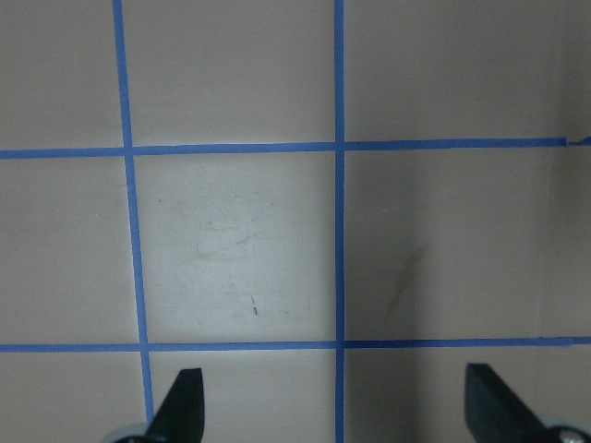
What distance is the spot at pixel (555, 411) from the camera at?
52.9 cm.

What distance is the spot at pixel (466, 361) from the camera at?
52.0 cm.

What distance is the spot at pixel (97, 268) from the camera at?
50.5 cm.

What distance is the spot at pixel (481, 401) from the camera at?
13.2 cm.

What distance is the spot at pixel (555, 420) from the camera at?
52.9 cm.

What distance is the spot at pixel (199, 137) from the camera at?
47.9 cm.

The spot at pixel (53, 265) is how far from the camera?
50.4 cm.

Next, the distance between the spot at pixel (555, 420) and the spot at pixel (199, 137).
55.2 cm.

